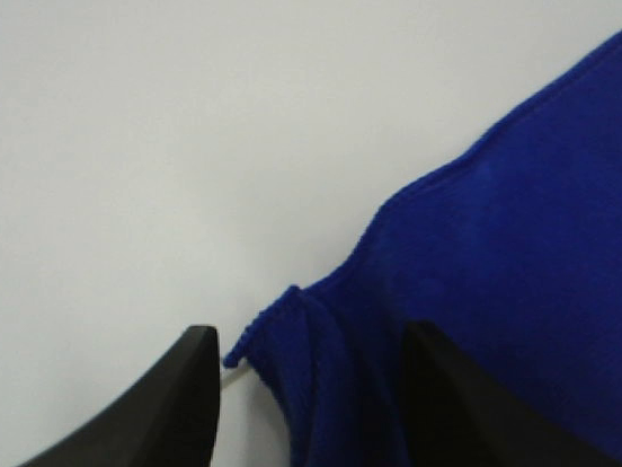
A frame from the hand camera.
Input: Next: the surface at [429, 316] or the surface at [269, 243], which is closer to the camera?
A. the surface at [269, 243]
B. the surface at [429, 316]
Output: B. the surface at [429, 316]
Input: I'd like the distance from the camera to the surface at [238, 458].
A. 4.6 cm
B. 2.6 cm
C. 14.8 cm
D. 8.3 cm
Output: C. 14.8 cm
Input: In the actual world, the surface at [210, 229] is how far from the surface at [429, 316]?
A. 8.1 cm
B. 16.4 cm
C. 4.0 cm
Output: A. 8.1 cm
Input: Straight-line distance, the surface at [269, 243] to the surface at [351, 34]?
A. 9.5 cm
B. 17.9 cm
C. 2.7 cm
D. 5.1 cm
Output: A. 9.5 cm
Input: Tell me the distance from the camera to the surface at [289, 291].
A. 82.7 cm
B. 28.1 cm
C. 48.2 cm
D. 16.4 cm
Output: D. 16.4 cm
Input: Are the camera and the surface at [320, 55] more than 45 cm apart?
A. No
B. Yes
Output: A. No
Input: Estimate the distance from the camera to the surface at [210, 229].
A. 19.0 cm
B. 58.4 cm
C. 102.2 cm
D. 33.3 cm
Output: A. 19.0 cm
Input: Estimate depth: the surface at [351, 34].
A. 37.6 cm
B. 21.9 cm
Output: B. 21.9 cm
